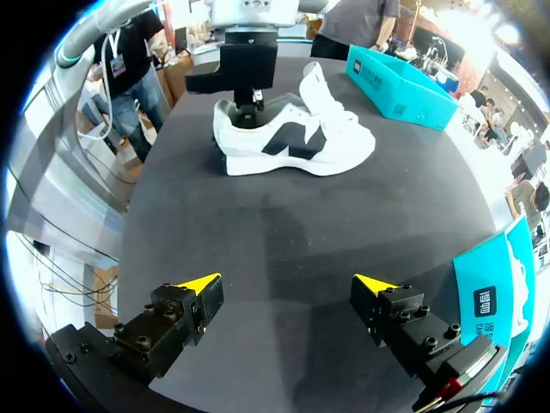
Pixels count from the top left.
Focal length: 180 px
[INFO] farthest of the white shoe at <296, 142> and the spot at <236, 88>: the white shoe at <296, 142>
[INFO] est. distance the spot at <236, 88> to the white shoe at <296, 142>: 12.3cm
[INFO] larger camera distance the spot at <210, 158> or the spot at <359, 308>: the spot at <210, 158>
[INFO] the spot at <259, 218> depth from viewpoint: 27.2cm
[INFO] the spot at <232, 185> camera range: 29.8cm
